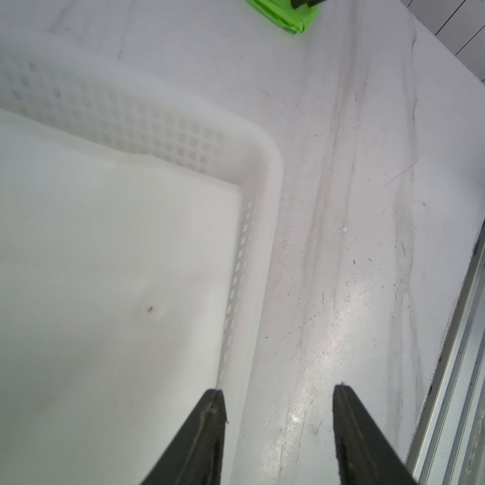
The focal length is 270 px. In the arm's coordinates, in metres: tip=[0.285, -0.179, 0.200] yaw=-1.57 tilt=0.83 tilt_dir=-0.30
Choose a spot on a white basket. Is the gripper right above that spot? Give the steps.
White basket: at (28, 73)
Spot straight below the gripper: (223, 366)
Gap right in the image ≈ -0.153 m
Gap up in the image ≈ 0.190 m
Image right, in the arm's axes = (cos(yaw), sin(yaw)) = (cos(-1.57), sin(-1.57)) = (0.001, -1.000)
Image up, in the arm's axes = (-sin(yaw), cos(yaw)) = (1.000, 0.001)
Move = gap right × image right + gap up × image up = -0.153 × (0.001, -1.000) + 0.190 × (1.000, 0.001) = (0.190, 0.153) m
Goal = tip + move = (0.285, -0.179) + (0.190, 0.153) = (0.475, -0.026) m
Length of the move = √(0.190² + 0.153²) = 0.244 m
Lined up (within 0.02 m)? 0.244 ≥ 0.02, so no
